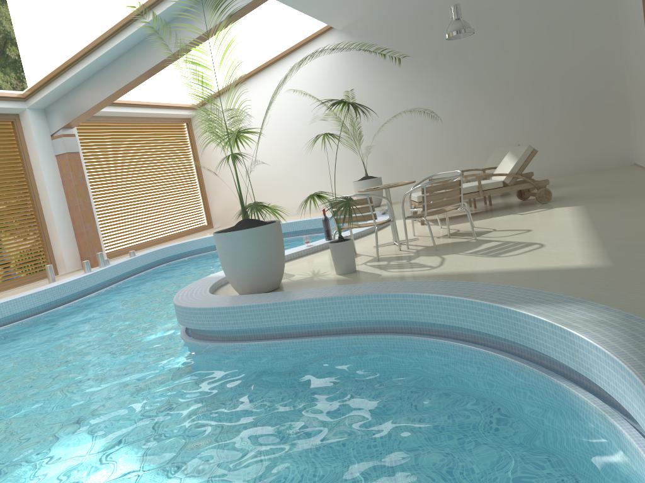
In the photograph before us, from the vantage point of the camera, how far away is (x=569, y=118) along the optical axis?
1164 cm

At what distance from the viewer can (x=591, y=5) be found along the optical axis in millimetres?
11119

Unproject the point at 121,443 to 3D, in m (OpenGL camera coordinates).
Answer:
(-1.14, -1.15, -3.17)

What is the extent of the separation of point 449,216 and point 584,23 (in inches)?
232

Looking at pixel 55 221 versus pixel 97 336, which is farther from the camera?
pixel 55 221

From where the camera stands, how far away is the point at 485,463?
2.32 meters

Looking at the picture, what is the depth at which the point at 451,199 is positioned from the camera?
6.07m

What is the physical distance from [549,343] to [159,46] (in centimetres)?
826

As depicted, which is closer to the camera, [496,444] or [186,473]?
[496,444]

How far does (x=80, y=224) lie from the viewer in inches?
414

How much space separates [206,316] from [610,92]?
10085mm

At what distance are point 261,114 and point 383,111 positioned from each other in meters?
3.18

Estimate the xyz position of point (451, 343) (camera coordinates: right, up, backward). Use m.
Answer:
(0.88, -0.69, -3.79)

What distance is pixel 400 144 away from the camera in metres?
13.0

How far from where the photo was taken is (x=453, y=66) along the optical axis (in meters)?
12.3

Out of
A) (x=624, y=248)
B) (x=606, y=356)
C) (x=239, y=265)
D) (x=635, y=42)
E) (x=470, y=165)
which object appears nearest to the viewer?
(x=606, y=356)

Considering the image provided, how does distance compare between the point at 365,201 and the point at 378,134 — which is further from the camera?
the point at 378,134

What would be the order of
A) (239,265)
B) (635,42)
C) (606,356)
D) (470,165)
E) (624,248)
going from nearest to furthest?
(606,356), (624,248), (239,265), (635,42), (470,165)

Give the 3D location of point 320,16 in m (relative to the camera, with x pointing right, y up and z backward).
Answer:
(-0.05, 4.69, -11.61)

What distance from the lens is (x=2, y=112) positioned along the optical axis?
31.9ft

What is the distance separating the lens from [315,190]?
14.0 meters

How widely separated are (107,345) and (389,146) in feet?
29.8

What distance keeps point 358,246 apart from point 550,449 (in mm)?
4952
